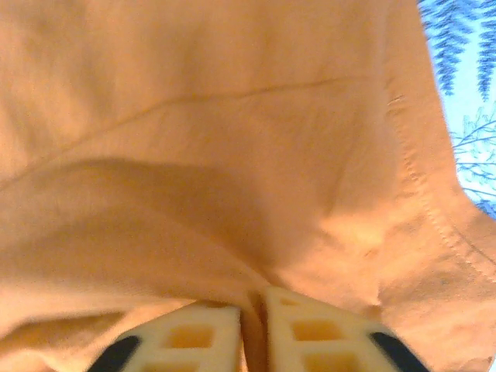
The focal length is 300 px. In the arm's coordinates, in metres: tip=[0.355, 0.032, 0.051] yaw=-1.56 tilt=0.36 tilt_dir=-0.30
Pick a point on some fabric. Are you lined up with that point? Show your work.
Fabric: pixel (251, 299)
Going straight down, the gripper lands at: (247, 275)
Gap right in the picture: about -0.002 m
Gap up in the picture: about 0.005 m, ignoring height (the point only appears below the landing spot because of the viewpoint)
Picture right, in the arm's axes = (cos(yaw), sin(yaw)) = (cos(-1.56), sin(-1.56)) = (0.011, -1.000)
Picture up, in the arm's axes = (-sin(yaw), cos(yaw)) = (1.000, 0.011)
Move = gap right * picture right + gap up * picture up = -0.002 * (0.011, -1.000) + 0.005 * (1.000, 0.011) = (0.005, 0.002) m
Goal = tip + move = (0.355, 0.032) + (0.005, 0.002) = (0.360, 0.034) m
Distance to move = sqrt(0.005^2 + 0.002^2) = 0.005 m
Lined up (within 0.02 m)? 0.005 < 0.02, so yes
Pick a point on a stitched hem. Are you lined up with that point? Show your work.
Stitched hem: pixel (423, 201)
Going straight down, the gripper lands at: (247, 275)
Gap right in the picture: about 0.081 m
Gap up in the picture: about 0.023 m
Picture right, in the arm's axes = (cos(yaw), sin(yaw)) = (cos(-1.56), sin(-1.56)) = (0.011, -1.000)
Picture up, in the arm's axes = (-sin(yaw), cos(yaw)) = (1.000, 0.011)
Move = gap right * picture right + gap up * picture up = 0.081 * (0.011, -1.000) + 0.023 * (1.000, 0.011) = (0.024, -0.081) m
Goal = tip + move = (0.355, 0.032) + (0.024, -0.081) = (0.379, -0.049) m
Distance to move = sqrt(0.024^2 + (-0.081)^2) = 0.084 m
Lined up (within 0.02 m)? 0.084 >= 0.02, so no
